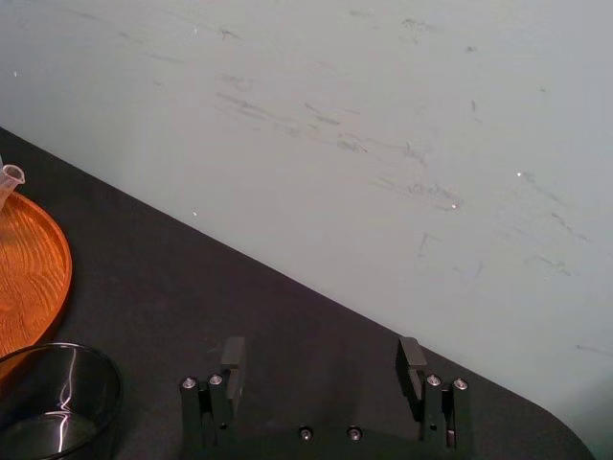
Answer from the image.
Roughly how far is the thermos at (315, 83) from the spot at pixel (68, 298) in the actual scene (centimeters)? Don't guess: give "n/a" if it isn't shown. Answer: n/a
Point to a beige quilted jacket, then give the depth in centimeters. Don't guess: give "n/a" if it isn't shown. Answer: n/a
How far does the tray lie from the point of view of this shot (centimeters)? Don't guess: give "n/a" if it isn't shown. Answer: 30.5
